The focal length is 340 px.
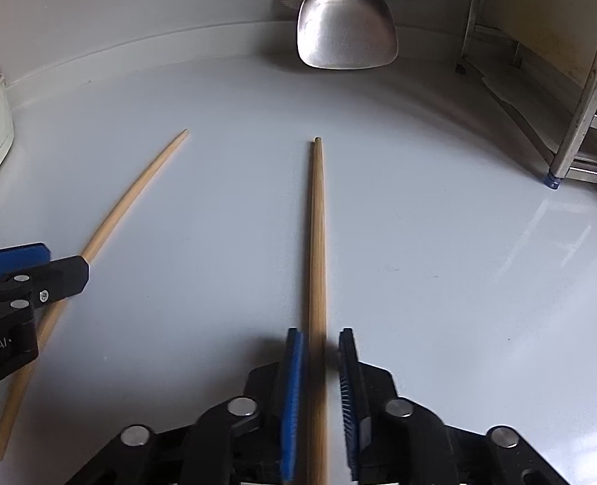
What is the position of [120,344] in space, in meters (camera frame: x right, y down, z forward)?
(-0.077, 0.042, 0.127)

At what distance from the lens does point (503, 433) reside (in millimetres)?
59

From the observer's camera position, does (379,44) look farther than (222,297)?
Yes

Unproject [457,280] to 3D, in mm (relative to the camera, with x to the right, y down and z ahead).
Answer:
(73, 17, 145)

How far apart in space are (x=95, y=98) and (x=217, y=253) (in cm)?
30.3

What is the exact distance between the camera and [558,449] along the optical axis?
0.284 feet

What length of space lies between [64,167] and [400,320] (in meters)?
0.265

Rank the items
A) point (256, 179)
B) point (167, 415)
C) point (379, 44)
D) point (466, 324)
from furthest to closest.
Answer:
point (379, 44) > point (256, 179) > point (466, 324) > point (167, 415)

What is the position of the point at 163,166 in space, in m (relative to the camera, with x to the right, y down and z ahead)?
(-0.089, -0.050, 0.209)

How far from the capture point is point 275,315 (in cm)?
13.7

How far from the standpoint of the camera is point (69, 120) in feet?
0.933

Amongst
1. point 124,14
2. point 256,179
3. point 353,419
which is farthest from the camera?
point 124,14

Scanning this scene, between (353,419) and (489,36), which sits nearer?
(353,419)

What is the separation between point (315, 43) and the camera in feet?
0.906

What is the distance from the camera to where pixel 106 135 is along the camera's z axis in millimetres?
249

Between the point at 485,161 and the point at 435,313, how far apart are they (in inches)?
5.29

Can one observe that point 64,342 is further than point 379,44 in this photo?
No

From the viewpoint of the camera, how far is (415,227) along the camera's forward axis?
167 millimetres

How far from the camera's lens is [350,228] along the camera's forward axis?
0.167 m

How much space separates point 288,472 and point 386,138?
0.694 feet

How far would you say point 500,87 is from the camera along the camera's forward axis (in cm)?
24.8

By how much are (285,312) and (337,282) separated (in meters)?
0.026

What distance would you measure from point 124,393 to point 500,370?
15.3 centimetres
